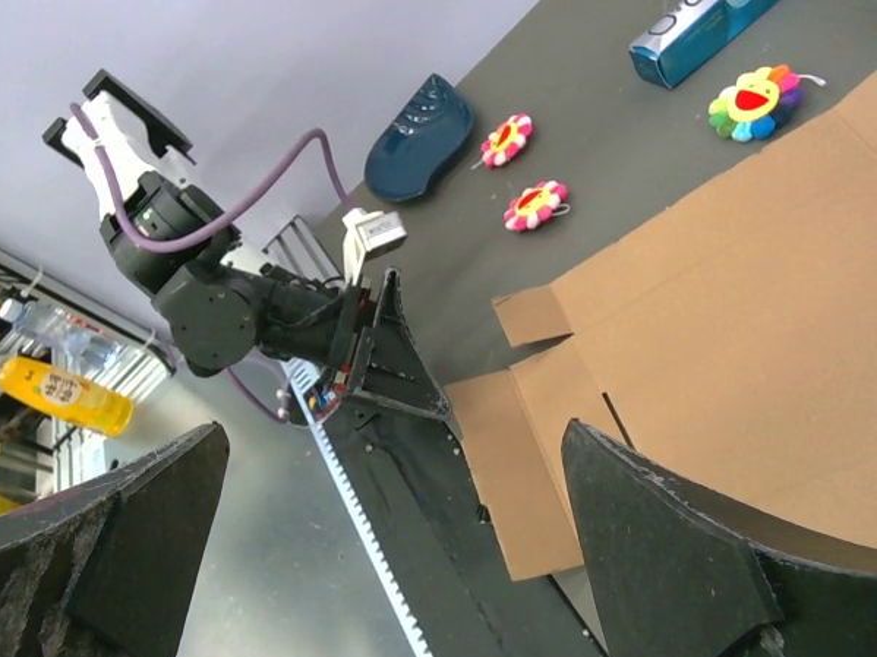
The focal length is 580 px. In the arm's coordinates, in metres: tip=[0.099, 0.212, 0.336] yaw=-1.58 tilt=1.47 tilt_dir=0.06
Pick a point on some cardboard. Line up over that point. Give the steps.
Cardboard: at (722, 350)
Going straight down, the gripper lands at: (662, 609)
Gap right in the image ≈ 0.086 m
Gap up in the image ≈ 0.175 m
Image right, in the arm's axes = (cos(yaw), sin(yaw)) = (cos(-1.58), sin(-1.58)) = (-0.009, -1.000)
Image up, in the arm's axes = (-sin(yaw), cos(yaw)) = (1.000, -0.009)
Move = gap right × image right + gap up × image up = 0.086 × (-0.009, -1.000) + 0.175 × (1.000, -0.009) = (0.174, -0.088) m
Goal = tip + move = (0.099, 0.212) + (0.174, -0.088) = (0.273, 0.124) m
Length of the move = √(0.174² + (-0.088)²) = 0.195 m
Lined up before moving (within 0.02 m)? 0.195 ≥ 0.02, so no
